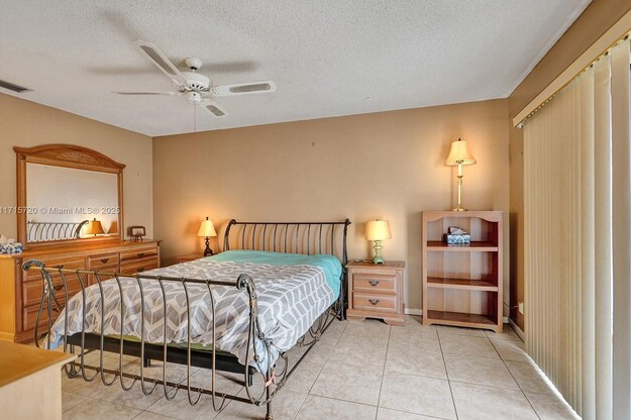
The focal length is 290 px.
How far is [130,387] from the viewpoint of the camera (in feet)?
7.05

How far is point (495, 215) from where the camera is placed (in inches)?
126

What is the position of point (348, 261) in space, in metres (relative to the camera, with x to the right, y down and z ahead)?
(0.45, 0.71, 3.96)

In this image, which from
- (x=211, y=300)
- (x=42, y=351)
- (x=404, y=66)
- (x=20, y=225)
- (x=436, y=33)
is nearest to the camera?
(x=42, y=351)

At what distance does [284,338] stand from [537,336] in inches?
84.9

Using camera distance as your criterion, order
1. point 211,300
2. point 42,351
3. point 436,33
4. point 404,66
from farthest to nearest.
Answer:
point 404,66
point 436,33
point 211,300
point 42,351

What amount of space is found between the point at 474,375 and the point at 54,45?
429cm

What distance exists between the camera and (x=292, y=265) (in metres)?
3.28

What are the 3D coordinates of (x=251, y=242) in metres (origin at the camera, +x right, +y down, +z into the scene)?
(-0.98, 0.51, 4.49)

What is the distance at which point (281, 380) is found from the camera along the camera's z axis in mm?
2101

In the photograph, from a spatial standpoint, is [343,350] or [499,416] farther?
[343,350]

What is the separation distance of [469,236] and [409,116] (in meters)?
1.69

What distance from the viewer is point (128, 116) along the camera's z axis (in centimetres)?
404

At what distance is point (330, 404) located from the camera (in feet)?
6.61

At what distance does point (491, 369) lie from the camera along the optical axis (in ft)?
8.06

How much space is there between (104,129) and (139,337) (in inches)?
142

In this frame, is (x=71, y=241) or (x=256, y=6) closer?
(x=256, y=6)

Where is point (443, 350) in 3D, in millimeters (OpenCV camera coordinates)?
(1229, 1353, 2794)

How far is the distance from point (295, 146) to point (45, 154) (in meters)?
3.11

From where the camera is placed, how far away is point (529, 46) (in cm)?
242

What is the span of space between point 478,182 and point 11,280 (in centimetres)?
521

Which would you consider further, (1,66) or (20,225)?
(20,225)

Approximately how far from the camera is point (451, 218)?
12.0 feet
